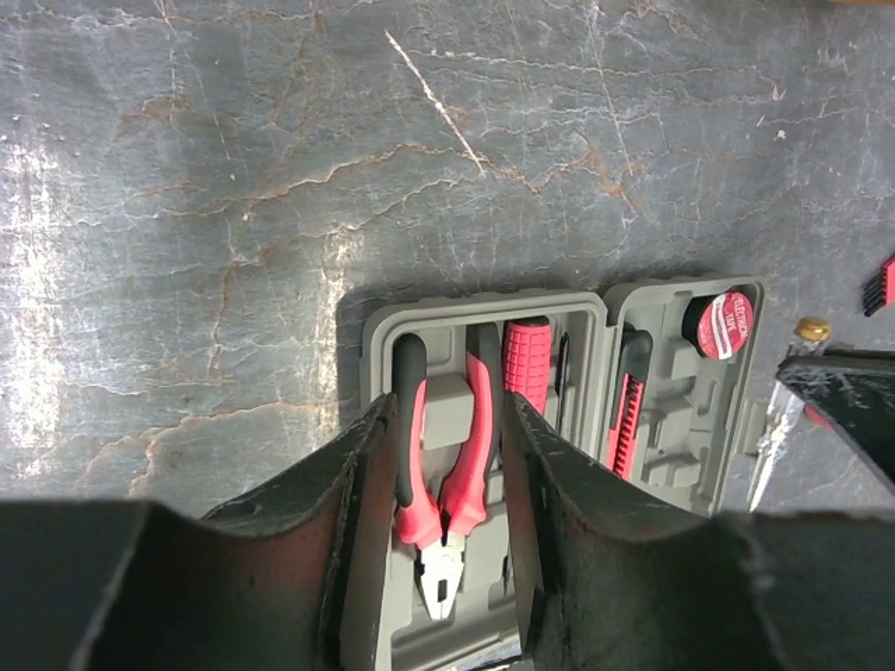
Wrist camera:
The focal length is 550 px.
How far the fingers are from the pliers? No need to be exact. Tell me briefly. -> 13 cm, roughly.
